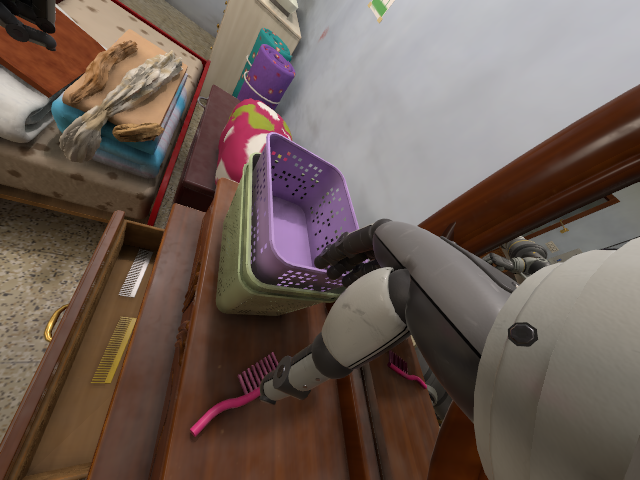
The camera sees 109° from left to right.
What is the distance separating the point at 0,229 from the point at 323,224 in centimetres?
124.2

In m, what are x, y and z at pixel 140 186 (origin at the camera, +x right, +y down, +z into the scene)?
(-0.653, -0.195, 0.832)

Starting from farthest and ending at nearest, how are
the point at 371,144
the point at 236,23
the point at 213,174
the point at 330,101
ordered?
the point at 236,23
the point at 330,101
the point at 213,174
the point at 371,144

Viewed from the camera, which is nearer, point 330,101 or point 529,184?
point 529,184

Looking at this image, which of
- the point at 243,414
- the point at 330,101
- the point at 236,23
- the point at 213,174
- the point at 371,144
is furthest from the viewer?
the point at 236,23

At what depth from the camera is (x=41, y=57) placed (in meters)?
0.698

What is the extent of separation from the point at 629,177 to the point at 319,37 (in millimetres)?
1750

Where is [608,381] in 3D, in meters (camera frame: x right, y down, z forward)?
(0.032, 0.016, 0.025)

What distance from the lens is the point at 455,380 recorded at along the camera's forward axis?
0.051m

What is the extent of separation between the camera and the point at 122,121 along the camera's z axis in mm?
681

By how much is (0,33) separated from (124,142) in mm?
376

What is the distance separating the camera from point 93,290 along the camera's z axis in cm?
50.2

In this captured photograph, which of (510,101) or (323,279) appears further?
(510,101)

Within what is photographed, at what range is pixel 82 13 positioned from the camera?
1.056 m

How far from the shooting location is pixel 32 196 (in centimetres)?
78.3

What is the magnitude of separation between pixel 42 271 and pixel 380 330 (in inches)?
52.62

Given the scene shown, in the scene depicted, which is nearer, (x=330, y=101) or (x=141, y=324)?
(x=141, y=324)

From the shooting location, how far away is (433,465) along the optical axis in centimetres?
34.9

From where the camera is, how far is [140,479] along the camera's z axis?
1.245ft

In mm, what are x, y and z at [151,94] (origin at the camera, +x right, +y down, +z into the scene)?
(-585, -505, 794)

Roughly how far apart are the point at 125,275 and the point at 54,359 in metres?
0.285

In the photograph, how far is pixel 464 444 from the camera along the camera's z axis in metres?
0.325

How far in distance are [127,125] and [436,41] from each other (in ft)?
3.066
